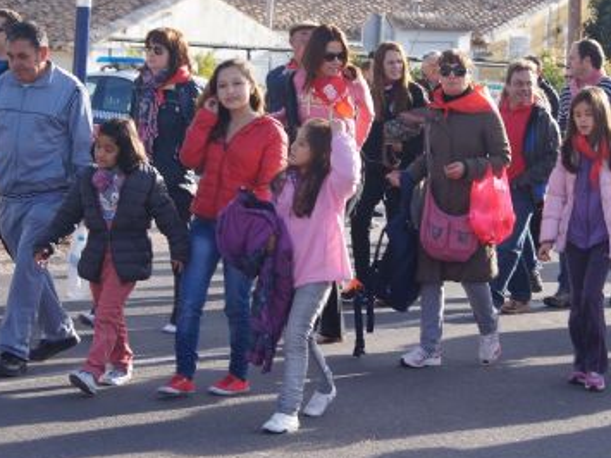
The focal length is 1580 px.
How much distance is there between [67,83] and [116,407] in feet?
6.33

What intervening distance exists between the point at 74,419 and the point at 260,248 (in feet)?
3.98

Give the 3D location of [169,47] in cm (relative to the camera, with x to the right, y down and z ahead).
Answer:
(-83, -111, 966)

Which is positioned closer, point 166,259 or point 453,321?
point 453,321

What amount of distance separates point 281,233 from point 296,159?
37 centimetres

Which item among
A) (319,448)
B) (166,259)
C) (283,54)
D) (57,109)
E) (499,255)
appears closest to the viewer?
(319,448)

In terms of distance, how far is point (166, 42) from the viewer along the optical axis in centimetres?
963

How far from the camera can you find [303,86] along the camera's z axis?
933 cm

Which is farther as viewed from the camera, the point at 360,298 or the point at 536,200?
the point at 536,200

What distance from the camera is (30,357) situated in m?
8.99

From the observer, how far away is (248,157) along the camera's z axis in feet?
26.4

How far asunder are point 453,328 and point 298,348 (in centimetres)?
347

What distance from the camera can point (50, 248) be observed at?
27.7 ft

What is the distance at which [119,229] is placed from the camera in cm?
819

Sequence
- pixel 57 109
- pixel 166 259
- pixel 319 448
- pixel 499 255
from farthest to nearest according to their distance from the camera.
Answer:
pixel 166 259 → pixel 499 255 → pixel 57 109 → pixel 319 448

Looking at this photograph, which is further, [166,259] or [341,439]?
[166,259]

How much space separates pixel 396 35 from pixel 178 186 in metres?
44.6

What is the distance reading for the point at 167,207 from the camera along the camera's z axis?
26.9 feet

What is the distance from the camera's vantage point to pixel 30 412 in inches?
306

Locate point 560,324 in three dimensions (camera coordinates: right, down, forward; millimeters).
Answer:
(1812, 679, 11238)

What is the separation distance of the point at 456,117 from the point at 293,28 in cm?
127

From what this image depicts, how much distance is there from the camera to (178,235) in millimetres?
8159

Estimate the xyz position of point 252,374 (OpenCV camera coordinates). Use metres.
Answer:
(-0.30, 0.82, 8.93)
